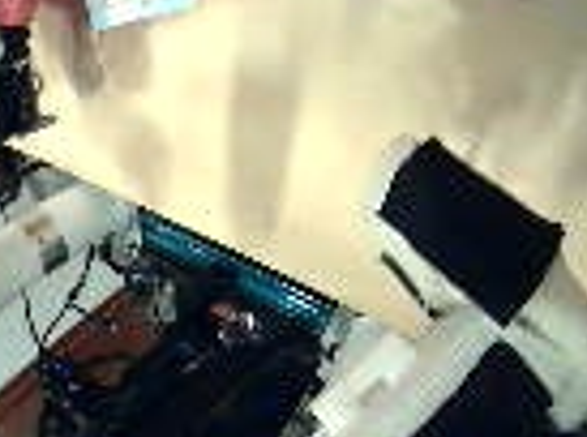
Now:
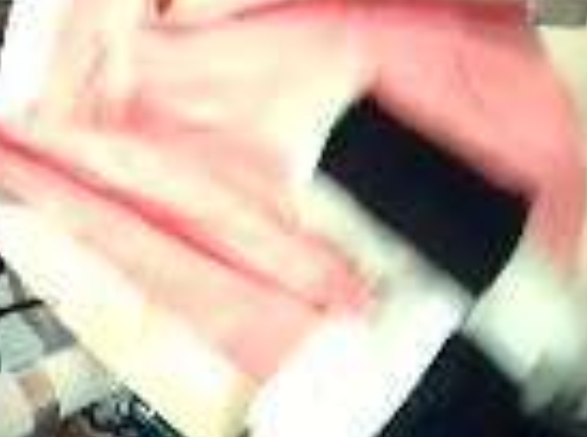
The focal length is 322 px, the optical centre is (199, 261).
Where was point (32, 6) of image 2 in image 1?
out of view
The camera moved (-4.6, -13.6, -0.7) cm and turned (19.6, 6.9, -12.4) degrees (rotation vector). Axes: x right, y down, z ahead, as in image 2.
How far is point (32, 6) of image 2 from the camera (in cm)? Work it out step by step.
In image 1: out of view, so can't triangulate
Depth ≈ 42.5 cm
